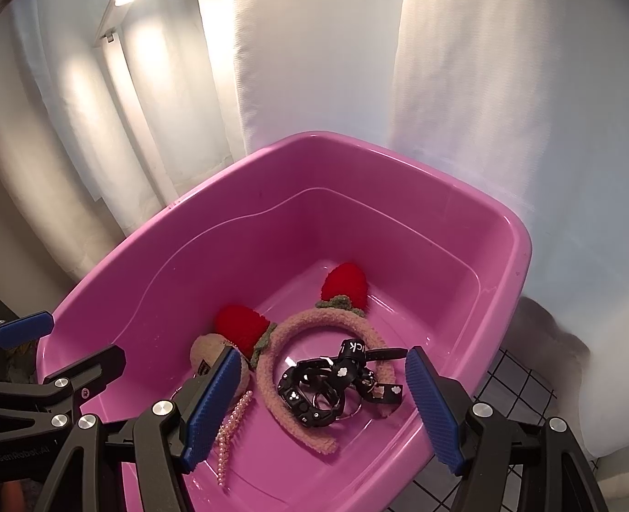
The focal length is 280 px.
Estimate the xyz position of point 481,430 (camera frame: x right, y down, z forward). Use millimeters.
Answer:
(48, 49, 59)

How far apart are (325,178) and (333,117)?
2.69 inches

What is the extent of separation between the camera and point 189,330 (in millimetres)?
286

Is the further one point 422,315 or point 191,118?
point 191,118

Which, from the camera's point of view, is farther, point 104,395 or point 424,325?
point 424,325

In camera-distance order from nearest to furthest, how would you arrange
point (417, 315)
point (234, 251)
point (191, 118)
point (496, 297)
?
1. point (496, 297)
2. point (234, 251)
3. point (417, 315)
4. point (191, 118)

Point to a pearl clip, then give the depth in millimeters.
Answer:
[230, 427], 248 millimeters

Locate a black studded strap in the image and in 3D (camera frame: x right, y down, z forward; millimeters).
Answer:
(322, 386), at (7, 124, 250)

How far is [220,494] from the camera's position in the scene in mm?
205

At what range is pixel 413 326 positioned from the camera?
1.045 feet

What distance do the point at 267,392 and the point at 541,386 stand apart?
33.8 cm

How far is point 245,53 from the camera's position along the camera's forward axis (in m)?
0.192

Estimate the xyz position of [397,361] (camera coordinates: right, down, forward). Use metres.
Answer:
(0.093, 0.116, 0.289)

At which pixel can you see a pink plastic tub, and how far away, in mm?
(148, 248), 216 mm

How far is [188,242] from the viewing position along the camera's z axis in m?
0.245

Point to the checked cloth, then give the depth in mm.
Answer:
[519,386], 249 mm

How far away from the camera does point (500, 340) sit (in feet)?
0.388

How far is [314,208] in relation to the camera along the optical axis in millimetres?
332

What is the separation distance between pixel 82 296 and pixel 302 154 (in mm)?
251

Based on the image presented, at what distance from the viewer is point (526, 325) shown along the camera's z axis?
0.808 ft

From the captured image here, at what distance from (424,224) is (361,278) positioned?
11.9 centimetres
